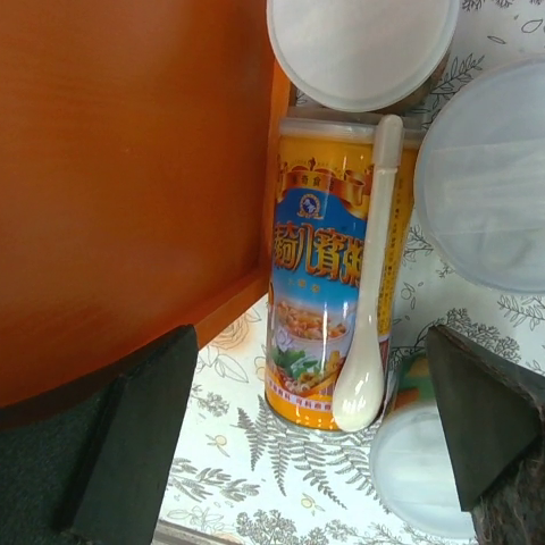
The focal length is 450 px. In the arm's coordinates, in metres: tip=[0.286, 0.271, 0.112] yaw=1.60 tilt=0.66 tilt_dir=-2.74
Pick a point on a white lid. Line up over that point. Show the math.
White lid: at (357, 56)
Going straight down, the gripper lands at: (338, 298)
Gap right in the picture ≈ 0.008 m
Gap up in the picture ≈ 0.091 m
Picture right, in the arm's axes = (cos(yaw), sin(yaw)) = (cos(1.60), sin(1.60)) = (-0.029, 1.000)
Picture up, in the arm's axes = (-sin(yaw), cos(yaw)) = (-1.000, -0.029)
Move = gap right * picture right + gap up * picture up = 0.008 * (-0.029, 1.000) + 0.091 * (-1.000, -0.029) = (-0.091, 0.005) m
Target = tip + move = (0.286, 0.271) + (-0.091, 0.005) = (0.195, 0.276) m
Length of the move = sqrt((-0.091)^2 + 0.005^2) = 0.091 m
Lined up before the move (within 0.02 m)? 0.091 >= 0.02, so no
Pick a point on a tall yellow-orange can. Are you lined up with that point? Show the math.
Tall yellow-orange can: at (326, 169)
Going straight down, the gripper lands at: (338, 298)
Gap right in the picture ≈ -0.005 m
Gap up in the picture ≈ 0.052 m
Picture right, in the arm's axes = (cos(yaw), sin(yaw)) = (cos(1.60), sin(1.60)) = (-0.029, 1.000)
Picture up, in the arm's axes = (-sin(yaw), cos(yaw)) = (-1.000, -0.029)
Move = gap right * picture right + gap up * picture up = -0.005 * (-0.029, 1.000) + 0.052 * (-1.000, -0.029) = (-0.052, -0.007) m
Target = tip + move = (0.286, 0.271) + (-0.052, -0.007) = (0.234, 0.264) m
Length of the move = sqrt((-0.052)^2 + (-0.007)^2) = 0.052 m
Lined up (within 0.02 m)? 0.052 >= 0.02, so no
